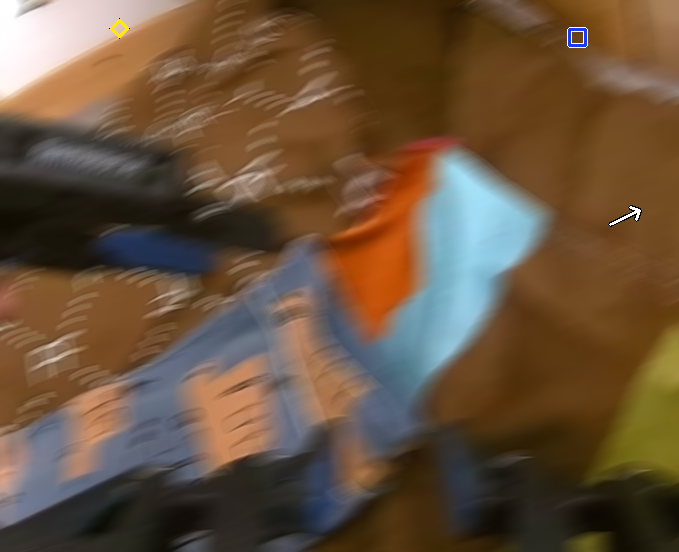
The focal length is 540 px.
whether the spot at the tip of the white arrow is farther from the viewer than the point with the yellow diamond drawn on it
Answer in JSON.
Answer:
{"value": false}
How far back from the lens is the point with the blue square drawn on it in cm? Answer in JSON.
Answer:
{"value_cm": 36.2}
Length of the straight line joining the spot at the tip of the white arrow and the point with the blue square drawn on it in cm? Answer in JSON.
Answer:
{"value_cm": 29.1}
